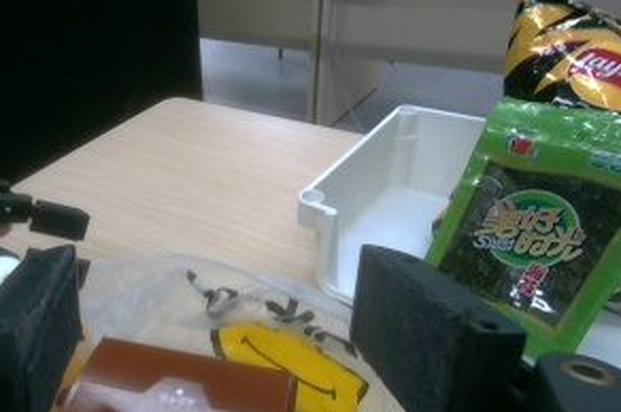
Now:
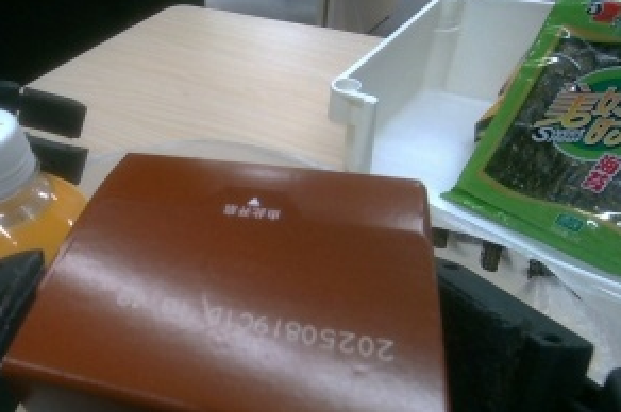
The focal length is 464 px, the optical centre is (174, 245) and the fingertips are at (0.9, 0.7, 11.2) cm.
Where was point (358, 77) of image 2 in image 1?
[322, 189]
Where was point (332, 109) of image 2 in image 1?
[300, 216]
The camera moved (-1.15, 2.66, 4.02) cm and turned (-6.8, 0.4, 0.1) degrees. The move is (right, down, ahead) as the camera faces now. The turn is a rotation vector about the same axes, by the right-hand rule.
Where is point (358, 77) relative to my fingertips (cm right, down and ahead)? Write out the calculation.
Match in image 1: (322, 189)
Lens distortion: small
Corrected for the turn = (322, 189) rotated by (6.8, -0.4, -0.1) degrees = (321, 132)
Parallax in y = 132 - 77 = 55 px
Pixels from centre = 132 - 245 = -113 px
Depth = (focal length * move down - pixels from centre * move ahead) / parallax = (464 * 2.66 - (-113) * 4.02) / 55 = (1234.24 - (-454.26)) / 55 = 1688.5 / 55 = 30.7 cm
Right of the camera = (x - centre x) * depth / focal length = (358 - 174) * 30.7 / 464 = 12.2 cm
Down from the camera = (y - centre y) * depth / focal length = (77 - 245) * 30.7 / 464 = -11.1 cm
Offset = (right, down, depth) - fingertips = (12.2, -11.1, 30.7) - (0.9, 0.7, 11.2) = (11.3, -11.8, 19.5) cm
Would the fingertips close on that exact spot? no
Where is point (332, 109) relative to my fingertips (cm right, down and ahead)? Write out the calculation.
Match in image 1: (300, 216)
Lens distortion: small
Corrected for the turn = (300, 216) rotated by (6.8, -0.4, -0.1) degrees = (298, 160)
Parallax in y = 160 - 109 = 51 px
Pixels from centre = 160 - 245 = -85 px
Depth = (focal length * move down - pixels from centre * move ahead) / parallax = (464 * 2.66 - (-85) * 4.02) / 51 = (1234.24 - (-341.7)) / 51 = 1575.94 / 51 = 30.9 cm
Right of the camera = (x - centre x) * depth / focal length = (332 - 174) * 30.9 / 464 = 10.5 cm
Down from the camera = (y - centre y) * depth / focal length = (109 - 245) * 30.9 / 464 = -9.1 cm
Offset = (right, down, depth) - fingertips = (10.5, -9.1, 30.9) - (0.9, 0.7, 11.2) = (9.6, -9.8, 19.7) cm
Would the fingertips close on that exact spot? no
